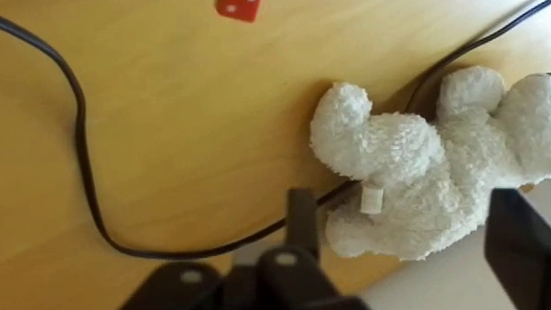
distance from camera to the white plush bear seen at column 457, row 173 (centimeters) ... 39
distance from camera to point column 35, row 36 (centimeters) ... 27
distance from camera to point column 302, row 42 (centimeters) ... 34
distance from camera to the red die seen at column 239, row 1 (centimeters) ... 30
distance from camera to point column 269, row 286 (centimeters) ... 12
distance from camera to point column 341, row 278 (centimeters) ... 51
